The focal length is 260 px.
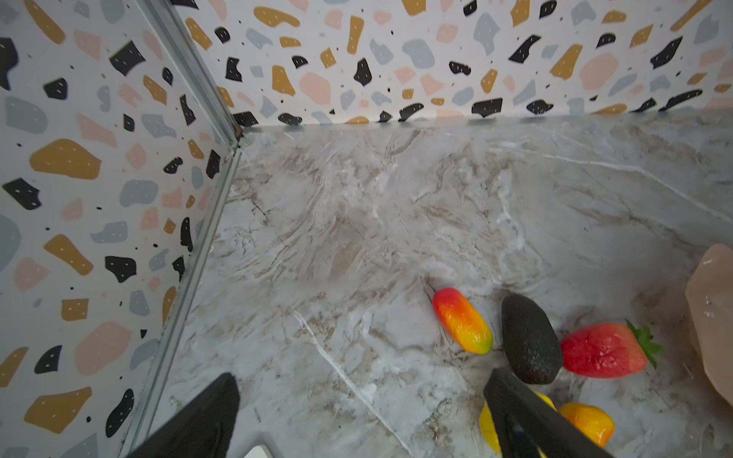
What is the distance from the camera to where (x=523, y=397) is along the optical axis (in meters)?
0.077

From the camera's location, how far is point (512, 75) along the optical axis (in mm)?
458

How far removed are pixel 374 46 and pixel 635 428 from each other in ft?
1.880

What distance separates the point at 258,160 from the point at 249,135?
0.073 metres

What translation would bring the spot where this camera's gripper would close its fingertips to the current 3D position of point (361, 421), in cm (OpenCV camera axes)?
(-0.1, 14.2, 19.5)

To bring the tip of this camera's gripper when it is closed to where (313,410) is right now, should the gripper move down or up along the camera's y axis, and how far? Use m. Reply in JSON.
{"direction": "down", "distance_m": 0.136}

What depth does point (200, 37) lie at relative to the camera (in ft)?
1.377

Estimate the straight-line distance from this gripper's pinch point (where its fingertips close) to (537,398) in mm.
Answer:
56

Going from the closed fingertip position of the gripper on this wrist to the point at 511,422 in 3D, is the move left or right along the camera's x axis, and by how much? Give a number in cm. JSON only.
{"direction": "right", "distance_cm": 4.8}

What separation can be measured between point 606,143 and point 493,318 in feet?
1.240

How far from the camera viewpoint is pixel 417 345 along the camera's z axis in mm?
321

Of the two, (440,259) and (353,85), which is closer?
(440,259)

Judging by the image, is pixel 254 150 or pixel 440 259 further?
pixel 254 150

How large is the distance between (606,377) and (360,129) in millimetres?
488

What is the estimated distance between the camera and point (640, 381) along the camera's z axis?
0.287m

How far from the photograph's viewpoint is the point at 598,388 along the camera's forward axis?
0.287 meters

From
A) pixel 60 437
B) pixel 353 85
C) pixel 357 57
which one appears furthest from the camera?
pixel 353 85

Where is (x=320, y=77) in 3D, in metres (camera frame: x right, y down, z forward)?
(-0.078, -0.274, 0.469)

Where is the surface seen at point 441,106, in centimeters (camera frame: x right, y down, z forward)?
(15.7, -24.4, 51.0)

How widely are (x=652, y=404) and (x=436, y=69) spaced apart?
513mm

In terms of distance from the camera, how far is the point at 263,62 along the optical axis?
45.1cm

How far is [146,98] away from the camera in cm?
37.6

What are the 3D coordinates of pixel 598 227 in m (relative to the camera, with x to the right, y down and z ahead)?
(0.344, -0.014, 0.375)

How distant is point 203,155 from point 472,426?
1.922ft

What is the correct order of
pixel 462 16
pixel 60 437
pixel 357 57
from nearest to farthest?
pixel 60 437 < pixel 462 16 < pixel 357 57

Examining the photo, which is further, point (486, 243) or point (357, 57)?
point (357, 57)

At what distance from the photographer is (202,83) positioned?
459 mm
